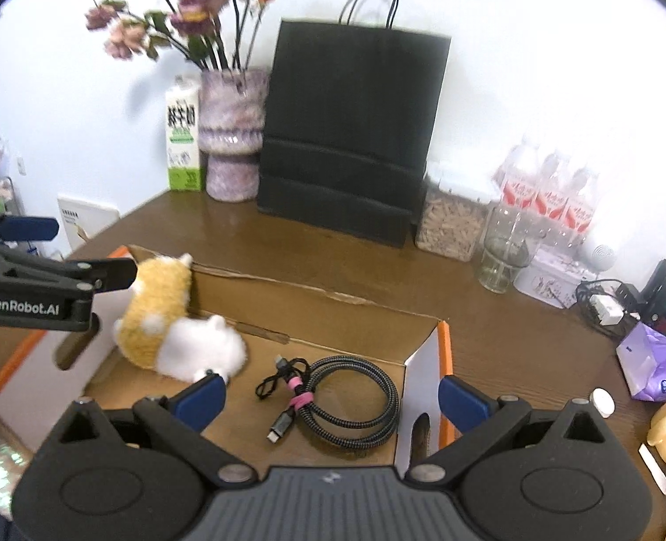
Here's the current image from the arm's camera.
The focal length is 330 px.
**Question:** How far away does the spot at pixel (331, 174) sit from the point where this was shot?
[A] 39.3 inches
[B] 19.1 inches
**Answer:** [B] 19.1 inches

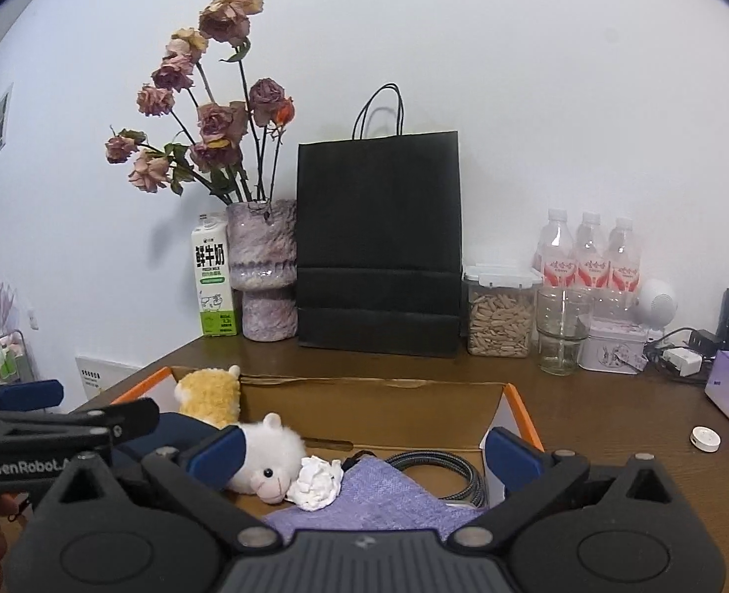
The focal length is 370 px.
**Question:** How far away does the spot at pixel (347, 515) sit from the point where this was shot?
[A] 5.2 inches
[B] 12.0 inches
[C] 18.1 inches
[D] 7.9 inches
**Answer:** [D] 7.9 inches

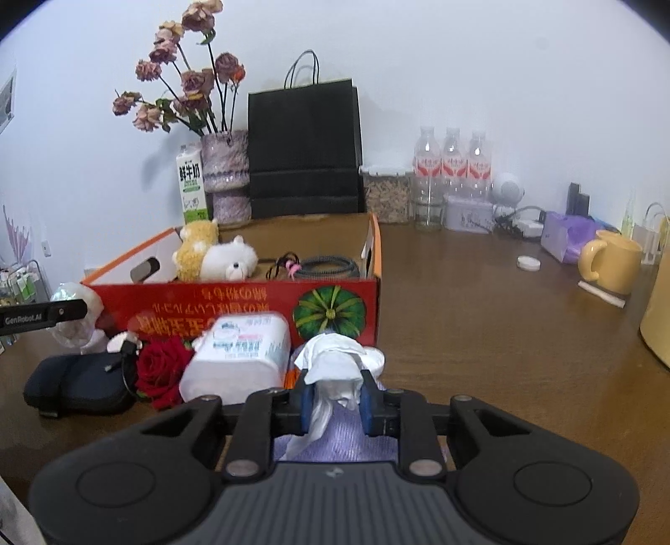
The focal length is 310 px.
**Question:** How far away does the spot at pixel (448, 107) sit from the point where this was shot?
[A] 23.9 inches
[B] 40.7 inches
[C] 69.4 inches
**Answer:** [A] 23.9 inches

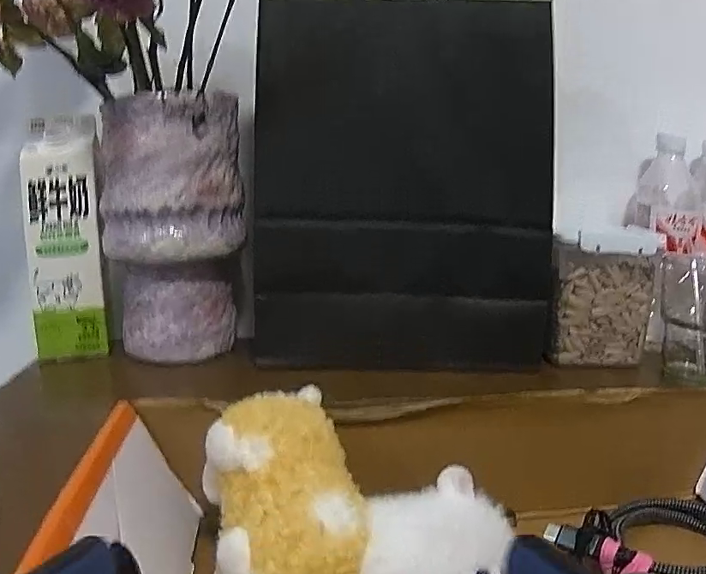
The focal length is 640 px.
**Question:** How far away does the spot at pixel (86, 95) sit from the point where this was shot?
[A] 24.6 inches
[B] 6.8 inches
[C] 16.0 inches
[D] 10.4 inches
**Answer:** [A] 24.6 inches

